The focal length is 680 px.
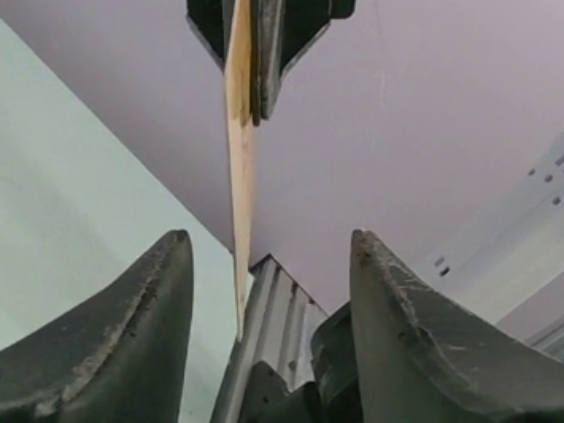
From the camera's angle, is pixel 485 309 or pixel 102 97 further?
pixel 102 97

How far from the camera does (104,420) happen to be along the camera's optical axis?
71 millimetres

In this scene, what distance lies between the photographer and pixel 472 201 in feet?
2.548

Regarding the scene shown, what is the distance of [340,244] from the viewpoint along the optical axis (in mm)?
820

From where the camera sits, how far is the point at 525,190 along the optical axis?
0.447 meters

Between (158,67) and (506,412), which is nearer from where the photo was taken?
(506,412)

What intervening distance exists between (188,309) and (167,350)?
0.025 meters

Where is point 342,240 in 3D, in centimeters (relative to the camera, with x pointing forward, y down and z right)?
(81.7, 3.4, 7.1)

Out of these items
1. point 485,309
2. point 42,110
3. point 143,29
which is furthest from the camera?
point 143,29

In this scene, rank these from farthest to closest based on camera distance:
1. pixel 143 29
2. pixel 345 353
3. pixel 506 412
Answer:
pixel 143 29 > pixel 345 353 > pixel 506 412

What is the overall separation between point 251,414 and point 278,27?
433mm

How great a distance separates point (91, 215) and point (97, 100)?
0.238 m

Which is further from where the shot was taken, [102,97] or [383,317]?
[102,97]

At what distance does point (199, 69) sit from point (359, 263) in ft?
2.170

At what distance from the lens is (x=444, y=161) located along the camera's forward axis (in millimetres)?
764

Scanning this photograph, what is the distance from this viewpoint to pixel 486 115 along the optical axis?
29.07 inches

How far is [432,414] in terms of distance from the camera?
69 millimetres

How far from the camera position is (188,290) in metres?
0.134

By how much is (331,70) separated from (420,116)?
110mm

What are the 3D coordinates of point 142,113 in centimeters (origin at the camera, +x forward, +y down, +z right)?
(78.0, -11.3, -16.1)

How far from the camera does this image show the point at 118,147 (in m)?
0.707

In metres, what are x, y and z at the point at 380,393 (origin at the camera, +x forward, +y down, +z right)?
(0.102, 0.026, 0.014)

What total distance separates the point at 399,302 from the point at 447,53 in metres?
0.664
